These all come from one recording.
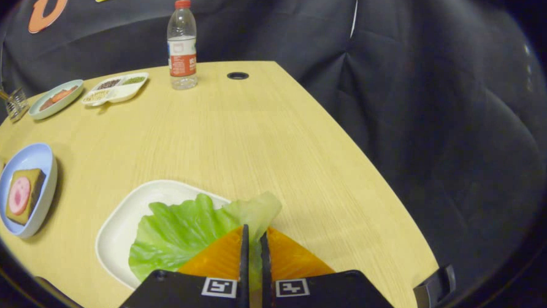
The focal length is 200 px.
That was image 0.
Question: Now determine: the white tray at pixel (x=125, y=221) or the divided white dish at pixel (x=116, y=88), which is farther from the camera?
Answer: The divided white dish

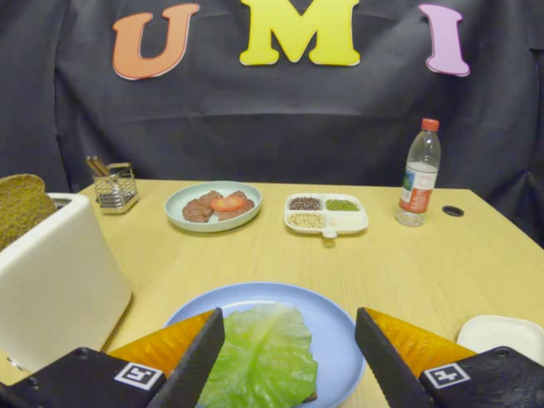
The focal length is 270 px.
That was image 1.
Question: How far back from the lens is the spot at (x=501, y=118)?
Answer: About 0.625 m

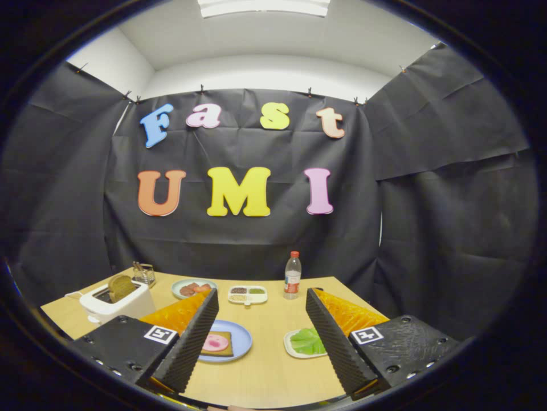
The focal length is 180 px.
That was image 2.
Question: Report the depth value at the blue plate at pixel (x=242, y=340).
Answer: About 0.343 m

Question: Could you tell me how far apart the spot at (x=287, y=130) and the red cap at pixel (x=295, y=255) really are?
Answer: About 0.866 m

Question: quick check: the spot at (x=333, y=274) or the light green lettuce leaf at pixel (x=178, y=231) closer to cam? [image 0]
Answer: The spot at (x=333, y=274)

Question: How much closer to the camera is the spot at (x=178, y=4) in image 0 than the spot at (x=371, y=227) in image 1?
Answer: 0.251 m

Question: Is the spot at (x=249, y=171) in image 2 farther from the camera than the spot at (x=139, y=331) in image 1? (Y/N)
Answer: Y

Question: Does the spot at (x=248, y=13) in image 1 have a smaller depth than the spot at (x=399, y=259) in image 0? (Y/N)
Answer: N

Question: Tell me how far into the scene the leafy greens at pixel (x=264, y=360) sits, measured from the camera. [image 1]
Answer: About 0.206 m

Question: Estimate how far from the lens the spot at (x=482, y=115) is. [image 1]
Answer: About 0.649 m

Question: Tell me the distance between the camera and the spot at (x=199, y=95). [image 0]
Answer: About 0.380 m

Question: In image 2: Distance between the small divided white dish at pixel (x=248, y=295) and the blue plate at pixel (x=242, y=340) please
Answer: About 0.313 m

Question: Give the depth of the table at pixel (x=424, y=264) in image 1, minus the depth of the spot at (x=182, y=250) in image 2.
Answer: -0.557 m

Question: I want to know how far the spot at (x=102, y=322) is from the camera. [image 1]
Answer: About 0.218 m

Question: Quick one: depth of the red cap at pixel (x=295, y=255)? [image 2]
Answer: About 0.674 m

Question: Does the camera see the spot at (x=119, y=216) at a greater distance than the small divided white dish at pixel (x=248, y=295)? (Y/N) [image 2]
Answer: Y

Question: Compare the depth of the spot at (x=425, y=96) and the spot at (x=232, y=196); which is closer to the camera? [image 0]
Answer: The spot at (x=232, y=196)

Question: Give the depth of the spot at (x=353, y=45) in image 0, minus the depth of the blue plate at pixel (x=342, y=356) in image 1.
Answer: 0.459 m

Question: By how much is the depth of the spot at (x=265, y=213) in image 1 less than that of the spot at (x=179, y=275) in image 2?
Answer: 0.342 m

